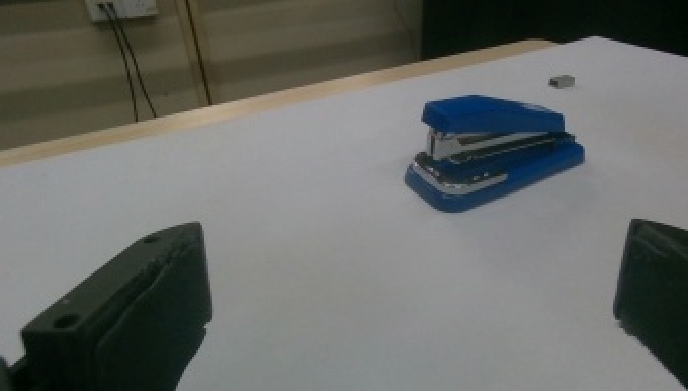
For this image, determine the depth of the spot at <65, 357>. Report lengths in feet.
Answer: 0.2 feet
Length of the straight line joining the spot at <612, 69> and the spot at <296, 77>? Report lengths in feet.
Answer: 4.2 feet
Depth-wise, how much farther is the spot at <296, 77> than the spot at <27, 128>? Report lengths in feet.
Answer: 1.3 feet
